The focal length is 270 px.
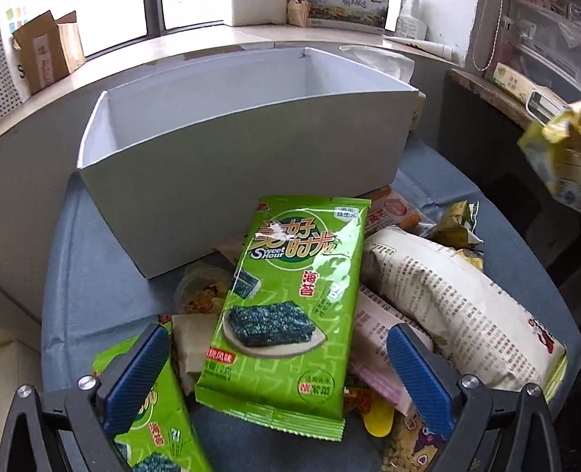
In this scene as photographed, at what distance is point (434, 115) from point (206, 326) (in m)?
0.740

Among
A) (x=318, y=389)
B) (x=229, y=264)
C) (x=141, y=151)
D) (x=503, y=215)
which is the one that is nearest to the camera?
(x=318, y=389)

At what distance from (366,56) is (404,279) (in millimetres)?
364

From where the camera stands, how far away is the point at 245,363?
0.120 metres

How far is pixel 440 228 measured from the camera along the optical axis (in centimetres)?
23.2

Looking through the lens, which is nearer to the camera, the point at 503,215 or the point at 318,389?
the point at 318,389

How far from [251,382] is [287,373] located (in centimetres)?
1.8

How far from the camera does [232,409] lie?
0.112 metres

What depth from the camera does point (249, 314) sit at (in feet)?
0.441

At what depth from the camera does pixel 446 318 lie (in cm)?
11.7

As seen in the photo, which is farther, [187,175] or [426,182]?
[426,182]

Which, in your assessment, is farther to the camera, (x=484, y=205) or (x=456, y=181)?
(x=456, y=181)

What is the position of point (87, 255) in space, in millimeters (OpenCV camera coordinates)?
(-213, 17, 217)

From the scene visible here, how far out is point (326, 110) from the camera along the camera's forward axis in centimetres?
17.9

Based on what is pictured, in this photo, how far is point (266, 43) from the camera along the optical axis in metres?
0.334

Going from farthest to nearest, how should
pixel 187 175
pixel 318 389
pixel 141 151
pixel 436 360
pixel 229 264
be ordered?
1. pixel 229 264
2. pixel 187 175
3. pixel 141 151
4. pixel 318 389
5. pixel 436 360

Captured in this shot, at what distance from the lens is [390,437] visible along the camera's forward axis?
0.425 feet

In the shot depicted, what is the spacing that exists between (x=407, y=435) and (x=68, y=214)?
42.5 centimetres

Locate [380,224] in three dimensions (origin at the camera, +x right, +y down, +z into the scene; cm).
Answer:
(8.5, -1.1, 24.1)

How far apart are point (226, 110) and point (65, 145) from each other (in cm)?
26.9

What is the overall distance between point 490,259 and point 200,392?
311 mm

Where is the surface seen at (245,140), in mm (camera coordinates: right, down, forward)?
(-29, -63, 164)

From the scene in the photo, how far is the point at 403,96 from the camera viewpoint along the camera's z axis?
20.6 centimetres
